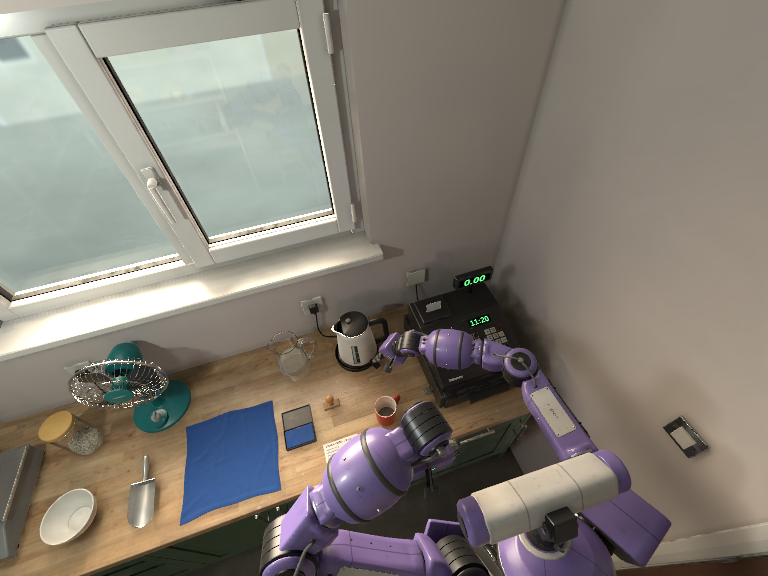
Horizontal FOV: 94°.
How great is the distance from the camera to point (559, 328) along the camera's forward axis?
4.357ft

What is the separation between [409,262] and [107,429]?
1322mm

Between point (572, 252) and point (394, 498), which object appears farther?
point (572, 252)

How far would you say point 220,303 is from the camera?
1302mm

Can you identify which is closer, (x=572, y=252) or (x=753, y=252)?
(x=753, y=252)

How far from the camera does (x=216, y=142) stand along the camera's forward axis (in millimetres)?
2560

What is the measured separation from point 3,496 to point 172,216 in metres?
1.048

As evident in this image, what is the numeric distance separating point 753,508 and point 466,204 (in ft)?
3.616

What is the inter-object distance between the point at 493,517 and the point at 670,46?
98.0 centimetres

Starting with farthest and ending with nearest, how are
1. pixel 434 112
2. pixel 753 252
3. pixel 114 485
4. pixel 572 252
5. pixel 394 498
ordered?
pixel 114 485, pixel 572 252, pixel 434 112, pixel 753 252, pixel 394 498

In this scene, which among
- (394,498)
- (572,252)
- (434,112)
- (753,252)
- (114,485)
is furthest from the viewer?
(114,485)

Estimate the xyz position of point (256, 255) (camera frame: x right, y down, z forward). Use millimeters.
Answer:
(-465, -118, 1304)

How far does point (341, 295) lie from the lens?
148.3cm

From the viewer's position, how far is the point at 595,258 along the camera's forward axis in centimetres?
106.6

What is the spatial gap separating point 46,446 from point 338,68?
5.471 ft

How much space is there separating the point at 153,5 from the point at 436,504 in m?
2.253

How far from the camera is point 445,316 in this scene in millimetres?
1360

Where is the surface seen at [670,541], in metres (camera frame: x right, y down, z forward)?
(0.856, 0.757, 1.069)

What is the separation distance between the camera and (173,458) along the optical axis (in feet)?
4.184

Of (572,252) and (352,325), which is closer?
(572,252)

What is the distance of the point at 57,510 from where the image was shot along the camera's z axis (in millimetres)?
1148

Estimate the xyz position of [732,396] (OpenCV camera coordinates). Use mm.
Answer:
(771, 240, 792)

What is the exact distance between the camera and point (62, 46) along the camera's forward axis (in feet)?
2.417
